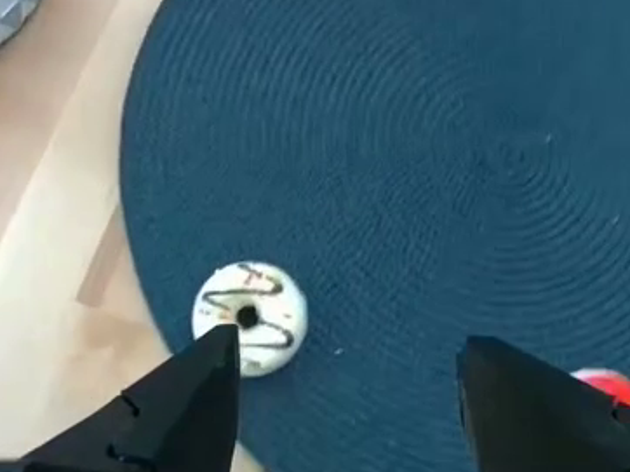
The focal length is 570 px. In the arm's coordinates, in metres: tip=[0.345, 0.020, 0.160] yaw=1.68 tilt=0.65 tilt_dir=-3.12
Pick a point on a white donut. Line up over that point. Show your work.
White donut: at (251, 295)
Spot straight below the gripper: (308, 397)
Error right in the picture ≈ -0.026 m
Error up in the picture ≈ 0.041 m
Picture right, in the arm's axes = (cos(yaw), sin(yaw)) = (cos(1.68), sin(1.68)) = (-0.109, 0.994)
Picture up, in the arm's axes = (-sin(yaw), cos(yaw)) = (-0.994, -0.109)
Move = error right * picture right + error up * picture up = -0.026 * (-0.109, 0.994) + 0.041 * (-0.994, -0.109) = (-0.038, -0.030) m
New position = tip + move = (0.345, 0.020) + (-0.038, -0.030) = (0.307, -0.010) m
Distance to move = sqrt((-0.038)^2 + (-0.030)^2) = 0.048 m
Already lined up (within 0.02 m)? 0.048 >= 0.02, so no
